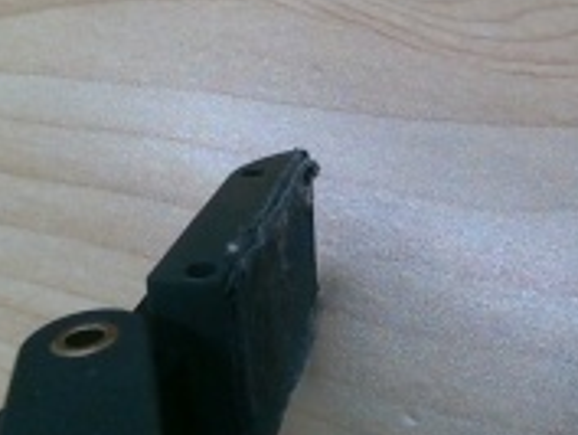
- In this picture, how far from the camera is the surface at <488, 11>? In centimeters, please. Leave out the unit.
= 12.8
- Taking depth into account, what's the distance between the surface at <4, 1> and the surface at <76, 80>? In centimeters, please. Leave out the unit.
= 2.6
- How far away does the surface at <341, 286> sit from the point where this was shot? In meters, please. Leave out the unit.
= 0.110
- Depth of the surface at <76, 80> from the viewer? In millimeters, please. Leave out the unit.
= 137
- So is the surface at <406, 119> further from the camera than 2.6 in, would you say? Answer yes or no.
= Yes.
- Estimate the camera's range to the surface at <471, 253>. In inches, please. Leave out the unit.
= 4.3
